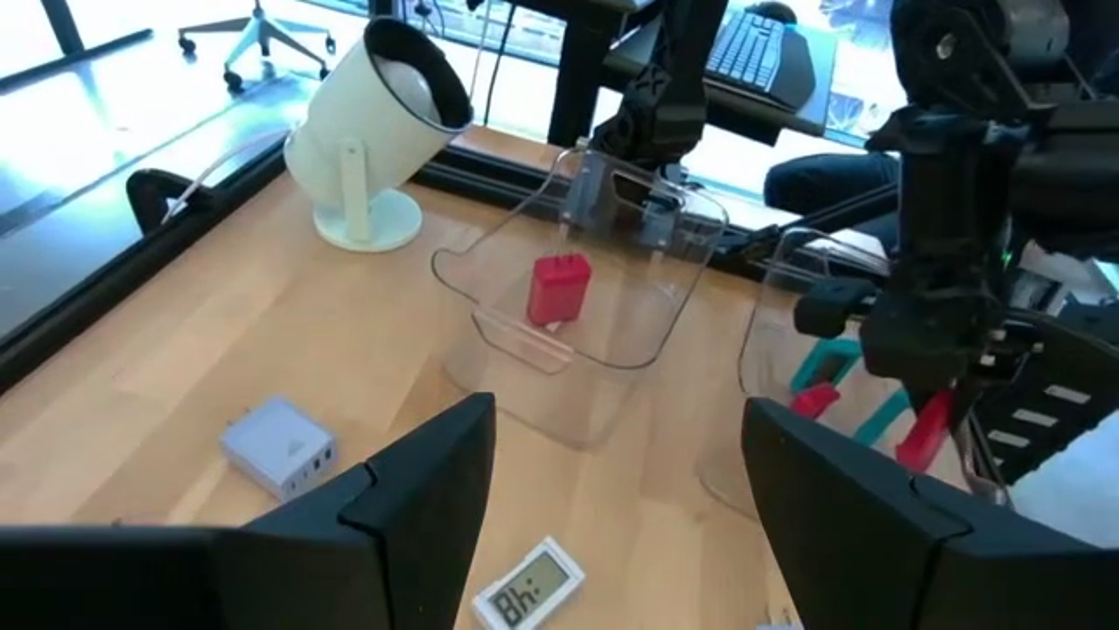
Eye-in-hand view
**If the small white plug-in charger block at x=277, y=445 gets towed away from the middle of the image, which side goes last, left or right?**
right

**Two claims: the small white plug-in charger block at x=277, y=445 is to the left of the red block at x=562, y=272, or the small white plug-in charger block at x=277, y=445 is to the right of the red block at x=562, y=272, from the camera's view. Which direction appears in the false claim: left or right?**
right

